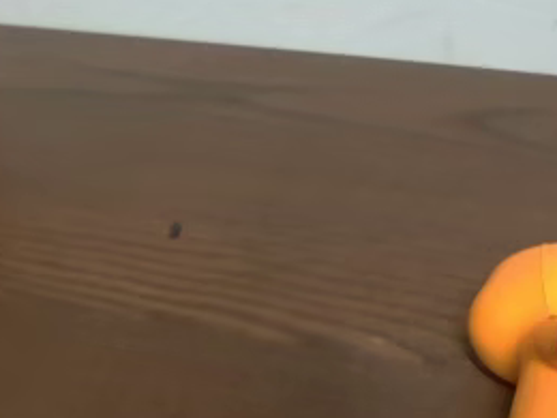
Distance of the spot at x=386, y=125 from the lens? Give it in millimeters. A rough figure will do.
513 mm.
hey which is further back, the spot at x=238, y=155 or the spot at x=318, y=309
The spot at x=238, y=155.
Estimate how far from the lens the spot at x=459, y=118 is. Give it in millimeters. A rough figure will do.
515 mm.
I'd like the distance from the camera to the spot at x=448, y=163. Give it in millimeters. A rough figure will do.
463 mm.
